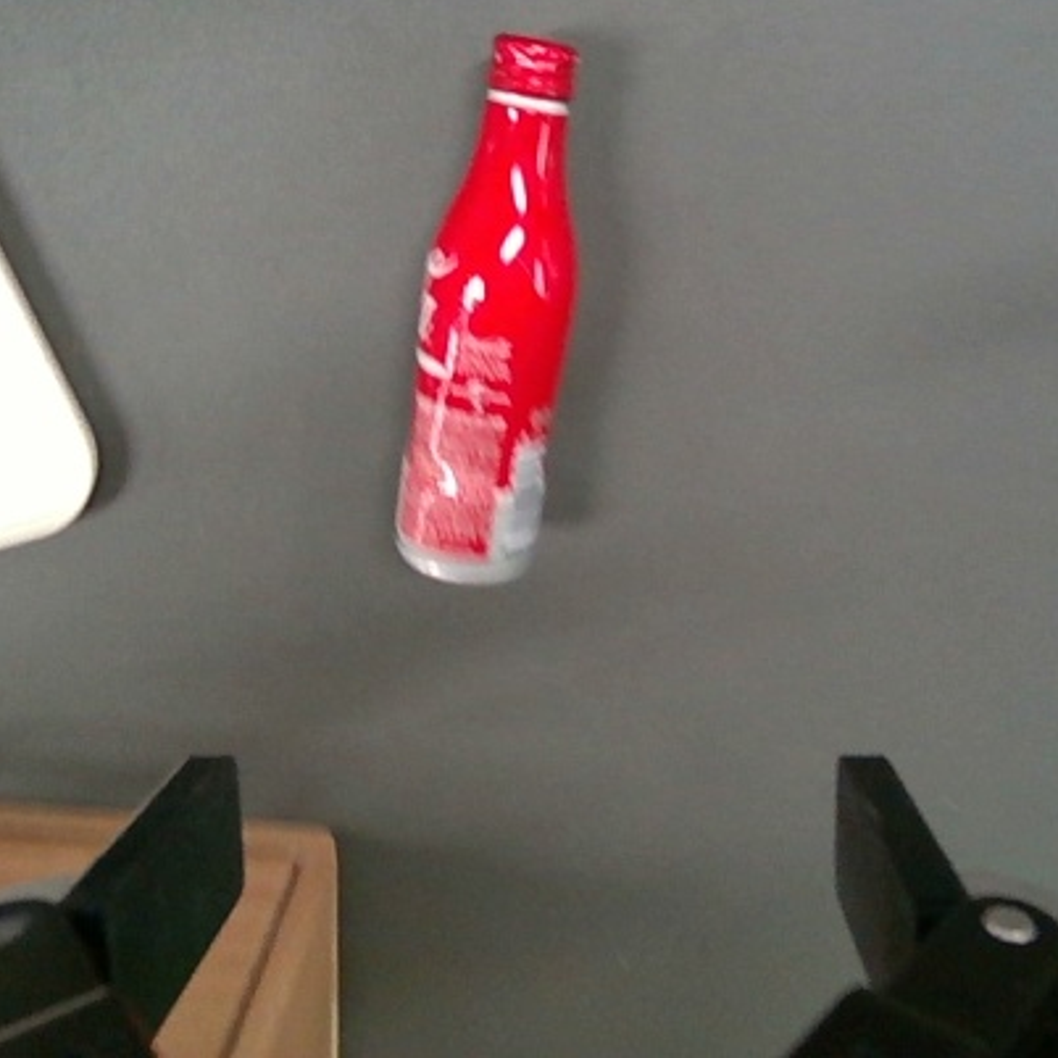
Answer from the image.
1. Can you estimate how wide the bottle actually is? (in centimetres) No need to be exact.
5 cm
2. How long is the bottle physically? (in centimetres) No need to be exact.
19 cm
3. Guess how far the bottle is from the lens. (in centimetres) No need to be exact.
33 cm
